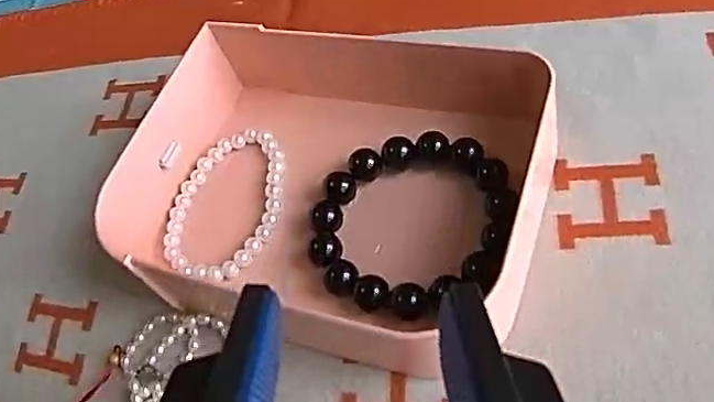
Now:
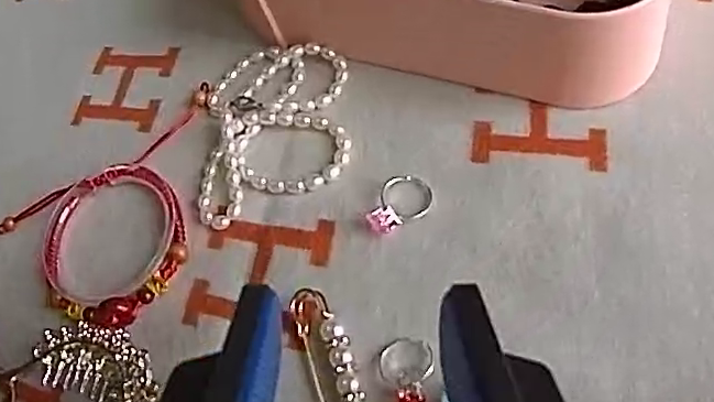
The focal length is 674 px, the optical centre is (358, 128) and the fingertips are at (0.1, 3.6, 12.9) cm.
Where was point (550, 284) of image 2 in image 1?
out of view
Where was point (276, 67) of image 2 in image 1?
[174, 336]
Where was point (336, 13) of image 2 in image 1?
[217, 296]
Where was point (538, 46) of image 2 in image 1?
[388, 338]
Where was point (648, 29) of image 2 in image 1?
[502, 297]
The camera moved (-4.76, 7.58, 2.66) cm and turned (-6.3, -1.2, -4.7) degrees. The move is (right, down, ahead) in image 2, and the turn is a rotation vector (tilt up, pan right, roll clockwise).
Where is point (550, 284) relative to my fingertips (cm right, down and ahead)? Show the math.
In image 1: out of view, so can't triangulate
Depth by eye ≈ 18.9 cm
Right of the camera ≈ 5.7 cm
Down from the camera ≈ 4.6 cm
Offset = (right, down, depth) − fingertips = (5.7, 4.6, 18.9) − (0.1, 3.6, 12.9) = (5.6, 1.0, 6.0) cm
Would closing now pinch that exact spot? no
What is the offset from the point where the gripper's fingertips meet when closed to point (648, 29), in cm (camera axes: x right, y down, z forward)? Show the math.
In image 1: (502, 297)
Lens distortion: too large to triangulate
Depth by eye ≈ 19.2 cm
Right of the camera ≈ 8.9 cm
Down from the camera ≈ -3.1 cm
Offset = (right, down, depth) − fingertips = (8.9, -3.1, 19.2) − (0.1, 3.6, 12.9) = (8.8, -6.7, 6.3) cm
Would closing now pinch that exact spot? no
